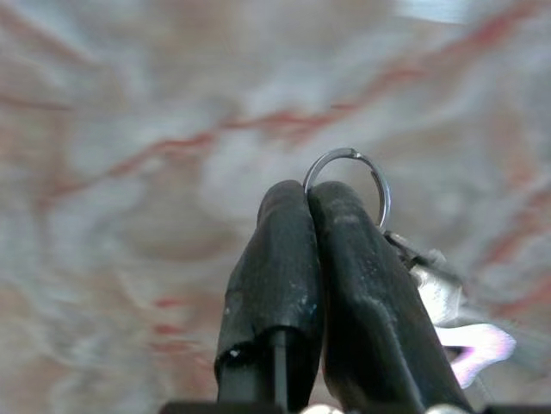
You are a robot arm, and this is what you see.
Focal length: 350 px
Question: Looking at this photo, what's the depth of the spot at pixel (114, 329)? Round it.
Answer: ~8 inches

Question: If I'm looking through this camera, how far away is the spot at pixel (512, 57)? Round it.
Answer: ~8 inches

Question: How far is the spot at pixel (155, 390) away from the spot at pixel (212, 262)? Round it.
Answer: ~4 inches

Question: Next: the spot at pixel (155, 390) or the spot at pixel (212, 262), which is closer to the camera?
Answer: The spot at pixel (212, 262)

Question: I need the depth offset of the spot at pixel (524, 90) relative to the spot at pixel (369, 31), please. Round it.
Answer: ~2 inches

